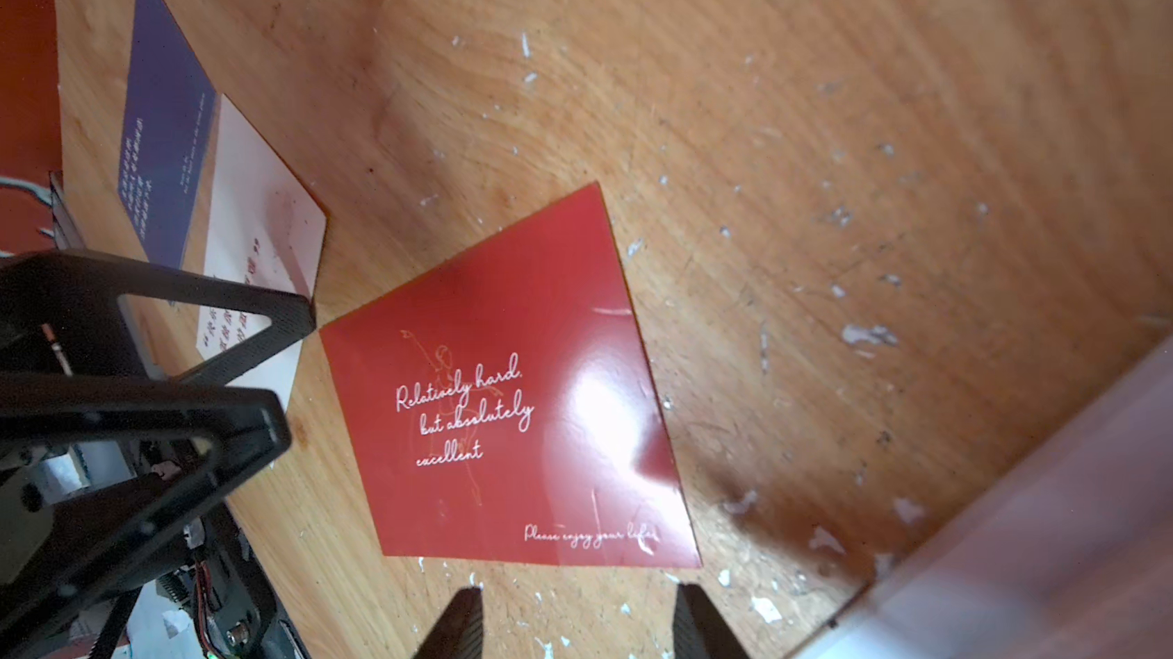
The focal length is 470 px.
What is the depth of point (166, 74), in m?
0.243
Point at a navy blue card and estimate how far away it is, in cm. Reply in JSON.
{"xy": [171, 92], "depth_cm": 24.3}
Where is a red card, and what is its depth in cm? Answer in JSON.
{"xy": [490, 370], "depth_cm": 14.7}
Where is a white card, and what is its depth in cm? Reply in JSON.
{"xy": [267, 223], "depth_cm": 20.8}
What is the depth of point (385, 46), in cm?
15.0
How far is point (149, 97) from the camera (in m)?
0.261
